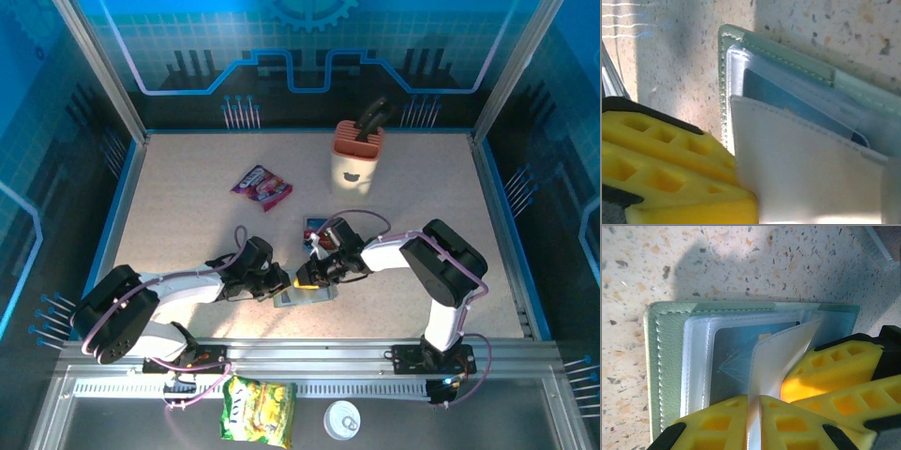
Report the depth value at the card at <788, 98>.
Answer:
9.5 cm
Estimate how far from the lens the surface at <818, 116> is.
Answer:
8.5 cm
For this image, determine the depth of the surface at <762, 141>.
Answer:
9.5 cm
